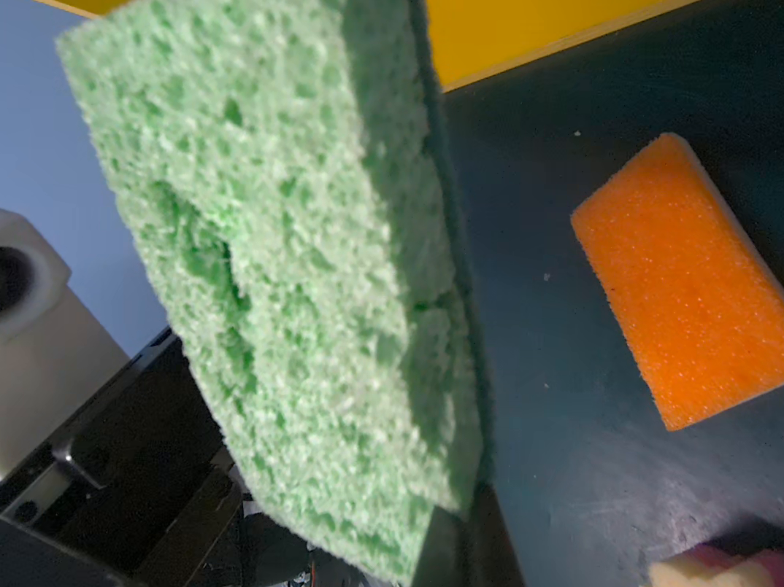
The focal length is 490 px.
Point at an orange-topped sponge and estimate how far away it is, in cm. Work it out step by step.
Position in the image: (720, 339)
Edges: (608, 181), (751, 398)
Size in pixels = sqrt((751 - 608)^2 + (398 - 181)^2) = 260 px
Physical size ≈ 11.5 cm
Depth = focal length * physical size / size in pixels = 490 * 11.5 / 260 = 21.7 cm
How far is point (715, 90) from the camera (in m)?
0.24
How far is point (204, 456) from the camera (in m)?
0.19
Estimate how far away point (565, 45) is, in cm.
32.4
